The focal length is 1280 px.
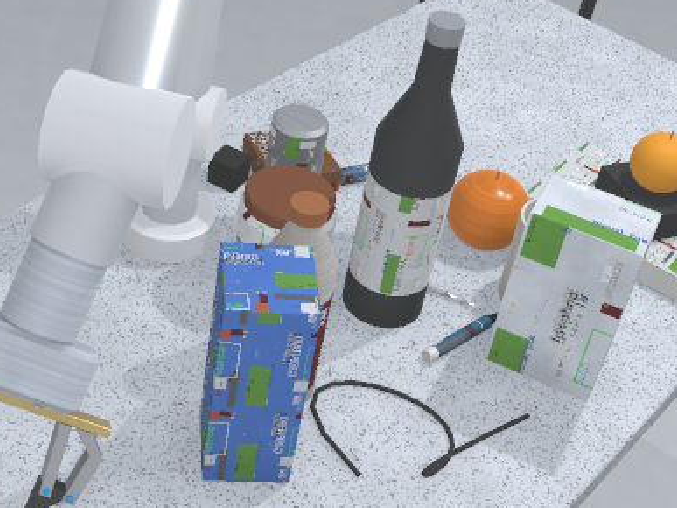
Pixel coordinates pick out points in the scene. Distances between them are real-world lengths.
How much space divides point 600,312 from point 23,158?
1855 millimetres

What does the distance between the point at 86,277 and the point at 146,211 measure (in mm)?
458

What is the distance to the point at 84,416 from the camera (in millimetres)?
768

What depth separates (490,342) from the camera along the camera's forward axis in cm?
114.6

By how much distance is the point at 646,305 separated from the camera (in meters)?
1.254

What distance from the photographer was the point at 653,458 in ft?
7.555

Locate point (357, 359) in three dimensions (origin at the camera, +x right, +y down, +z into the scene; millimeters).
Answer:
(17, 94, 1134)

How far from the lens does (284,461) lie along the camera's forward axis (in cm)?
99.8

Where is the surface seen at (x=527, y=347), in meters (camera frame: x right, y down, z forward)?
(0.167, 0.083, 1.131)

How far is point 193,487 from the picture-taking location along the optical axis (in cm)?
99.7

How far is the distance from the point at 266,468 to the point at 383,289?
21.8 cm

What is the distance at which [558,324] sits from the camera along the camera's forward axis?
3.619 feet

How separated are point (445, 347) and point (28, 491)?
0.386 m

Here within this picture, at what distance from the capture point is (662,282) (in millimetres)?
1266
